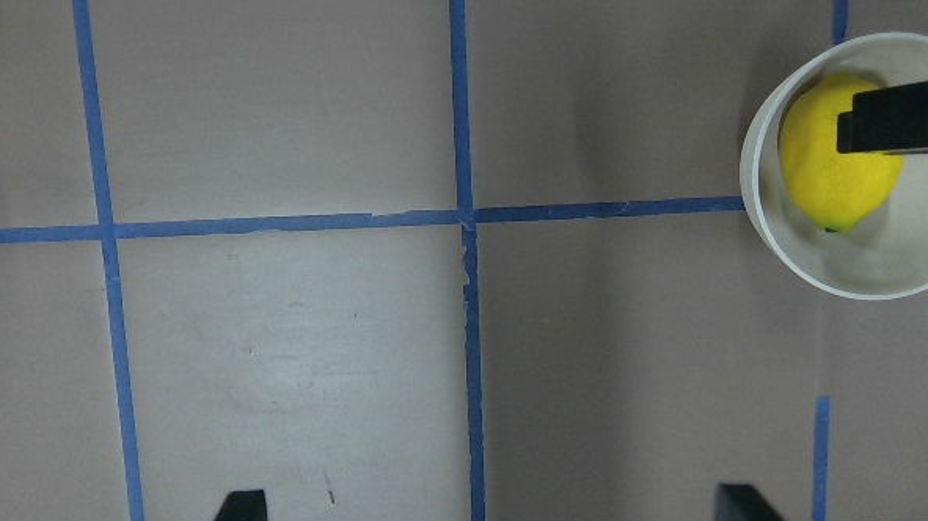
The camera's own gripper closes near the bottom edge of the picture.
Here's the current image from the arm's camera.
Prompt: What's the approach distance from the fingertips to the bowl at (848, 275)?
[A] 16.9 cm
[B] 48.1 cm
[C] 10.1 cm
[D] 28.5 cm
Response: D

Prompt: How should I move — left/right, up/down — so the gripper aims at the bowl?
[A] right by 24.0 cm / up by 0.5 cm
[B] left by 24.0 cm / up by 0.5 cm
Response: A

